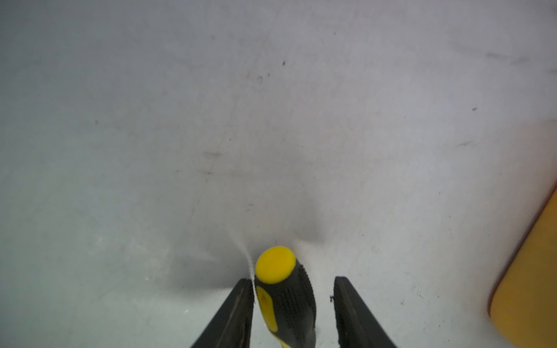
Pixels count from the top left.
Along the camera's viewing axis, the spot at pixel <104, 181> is 7.1 centimeters out.
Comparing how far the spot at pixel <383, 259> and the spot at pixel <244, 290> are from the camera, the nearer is the spot at pixel <244, 290>.
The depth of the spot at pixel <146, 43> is 6.6 centimeters.
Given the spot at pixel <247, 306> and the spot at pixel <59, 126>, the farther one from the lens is the spot at pixel <247, 306>.
